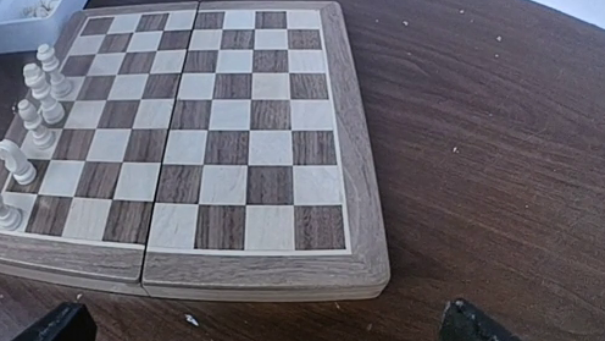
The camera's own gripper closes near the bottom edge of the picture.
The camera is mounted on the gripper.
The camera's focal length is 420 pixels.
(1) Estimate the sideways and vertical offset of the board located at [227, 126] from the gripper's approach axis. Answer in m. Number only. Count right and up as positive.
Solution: -0.024, -0.043
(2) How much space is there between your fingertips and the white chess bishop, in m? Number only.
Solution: 0.247
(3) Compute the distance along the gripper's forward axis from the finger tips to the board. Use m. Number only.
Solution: 0.205
